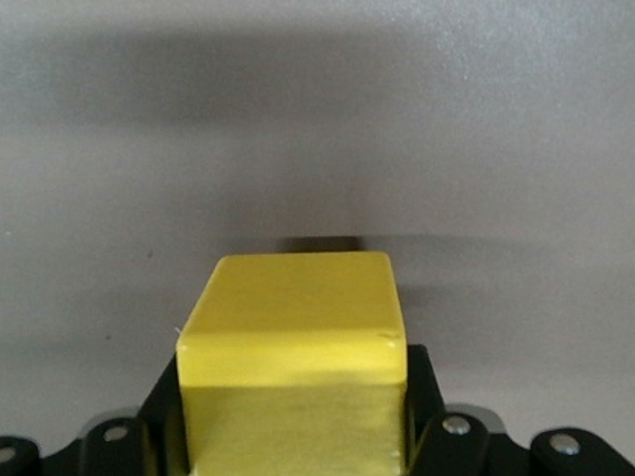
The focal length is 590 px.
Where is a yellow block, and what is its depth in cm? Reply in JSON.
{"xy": [291, 343], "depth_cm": 13.1}
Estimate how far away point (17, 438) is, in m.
0.110
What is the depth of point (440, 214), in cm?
18.4
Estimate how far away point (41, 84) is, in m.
0.178
